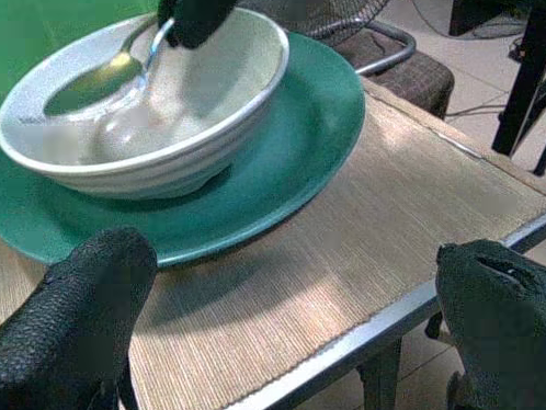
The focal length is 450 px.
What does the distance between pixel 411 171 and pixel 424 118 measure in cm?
4.8

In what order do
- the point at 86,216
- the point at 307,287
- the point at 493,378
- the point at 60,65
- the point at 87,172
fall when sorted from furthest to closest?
1. the point at 60,65
2. the point at 86,216
3. the point at 307,287
4. the point at 87,172
5. the point at 493,378

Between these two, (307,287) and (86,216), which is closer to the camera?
(307,287)

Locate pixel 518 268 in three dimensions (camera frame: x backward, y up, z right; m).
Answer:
(-0.082, -0.011, 0.044)

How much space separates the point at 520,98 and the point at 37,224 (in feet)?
1.646

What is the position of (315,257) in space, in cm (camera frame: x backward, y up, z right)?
(-21.6, -2.5, 2.0)

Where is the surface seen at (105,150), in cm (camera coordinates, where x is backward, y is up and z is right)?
(-26.3, 3.2, -9.9)

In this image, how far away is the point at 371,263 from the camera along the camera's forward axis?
20.9 cm

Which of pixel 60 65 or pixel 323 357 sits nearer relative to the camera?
pixel 323 357

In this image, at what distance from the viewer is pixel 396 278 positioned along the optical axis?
0.663 ft

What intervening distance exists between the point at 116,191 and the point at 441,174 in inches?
6.46

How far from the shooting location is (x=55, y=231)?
22.3 centimetres

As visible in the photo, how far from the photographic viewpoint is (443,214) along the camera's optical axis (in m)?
0.222

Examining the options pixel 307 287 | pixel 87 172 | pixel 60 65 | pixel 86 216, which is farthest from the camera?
pixel 60 65

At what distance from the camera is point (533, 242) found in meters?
0.216

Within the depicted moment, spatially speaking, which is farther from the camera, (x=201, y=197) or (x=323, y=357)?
(x=201, y=197)

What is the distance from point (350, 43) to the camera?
92.0 centimetres

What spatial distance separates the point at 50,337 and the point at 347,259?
167 mm

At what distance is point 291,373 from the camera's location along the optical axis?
18.1 cm

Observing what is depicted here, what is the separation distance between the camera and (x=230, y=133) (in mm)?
187

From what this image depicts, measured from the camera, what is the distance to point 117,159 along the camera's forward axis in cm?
25.7

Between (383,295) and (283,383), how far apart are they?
2.26 inches

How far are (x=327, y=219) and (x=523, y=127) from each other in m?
0.425
